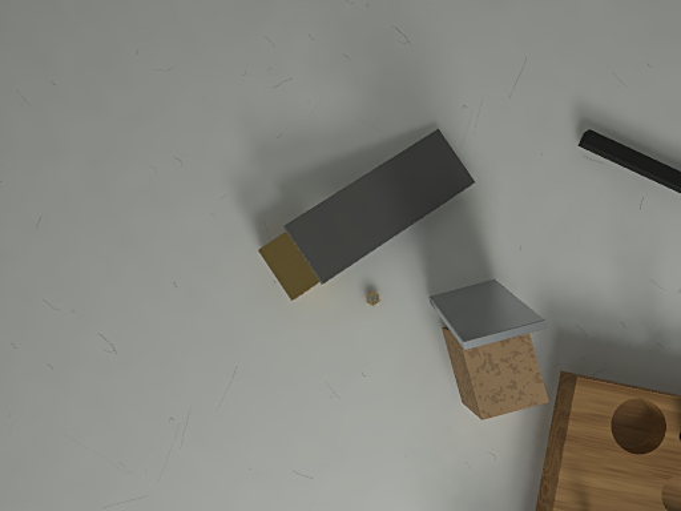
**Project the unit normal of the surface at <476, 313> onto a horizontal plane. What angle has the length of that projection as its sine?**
73°.

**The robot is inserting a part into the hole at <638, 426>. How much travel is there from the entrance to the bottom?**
2.0 centimeters.

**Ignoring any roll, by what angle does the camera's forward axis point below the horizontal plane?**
87°.

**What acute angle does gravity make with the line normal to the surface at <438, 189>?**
11°.

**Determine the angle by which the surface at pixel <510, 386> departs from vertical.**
90°.

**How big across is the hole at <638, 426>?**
4.0 centimeters.

